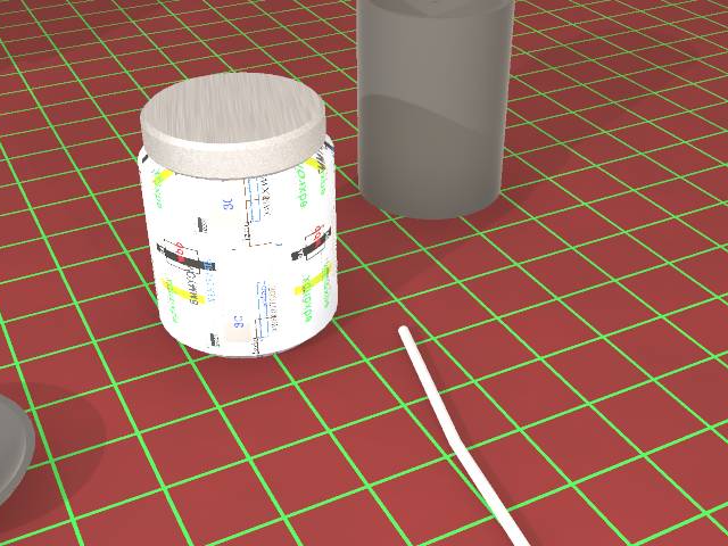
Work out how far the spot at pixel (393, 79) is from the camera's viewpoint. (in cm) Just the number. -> 47.9
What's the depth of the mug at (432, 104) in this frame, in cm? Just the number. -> 47.9
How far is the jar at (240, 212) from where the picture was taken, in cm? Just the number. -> 37.4
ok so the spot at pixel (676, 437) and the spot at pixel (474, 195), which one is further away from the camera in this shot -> spot at pixel (474, 195)
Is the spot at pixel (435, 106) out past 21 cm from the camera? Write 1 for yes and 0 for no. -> 1
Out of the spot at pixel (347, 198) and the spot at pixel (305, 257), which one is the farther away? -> spot at pixel (347, 198)
